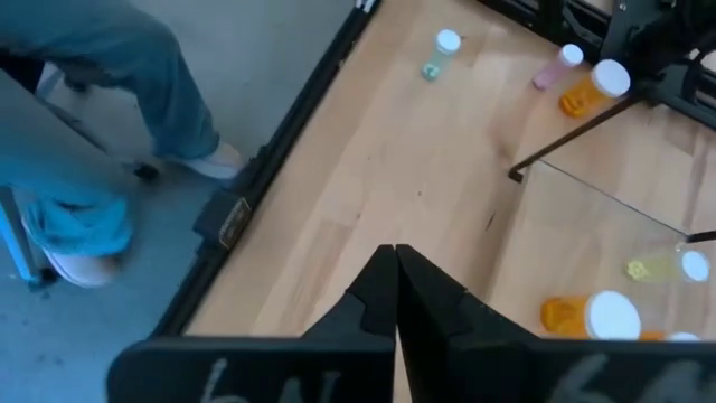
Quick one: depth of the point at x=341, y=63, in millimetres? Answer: 442
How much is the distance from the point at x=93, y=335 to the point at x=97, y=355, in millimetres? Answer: 57
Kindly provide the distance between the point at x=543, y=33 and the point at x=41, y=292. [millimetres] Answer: 1352
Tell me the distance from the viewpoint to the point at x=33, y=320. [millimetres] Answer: 993
